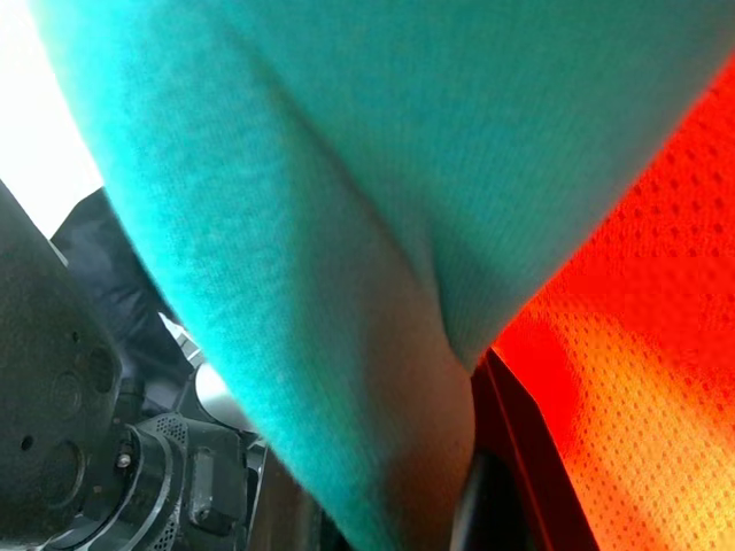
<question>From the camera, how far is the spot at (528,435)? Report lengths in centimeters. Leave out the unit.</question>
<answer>6.2</answer>
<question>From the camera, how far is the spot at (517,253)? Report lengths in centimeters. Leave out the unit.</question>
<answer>5.9</answer>
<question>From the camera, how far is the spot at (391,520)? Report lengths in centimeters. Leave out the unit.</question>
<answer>5.6</answer>
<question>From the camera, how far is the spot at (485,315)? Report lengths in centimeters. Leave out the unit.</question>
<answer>6.2</answer>
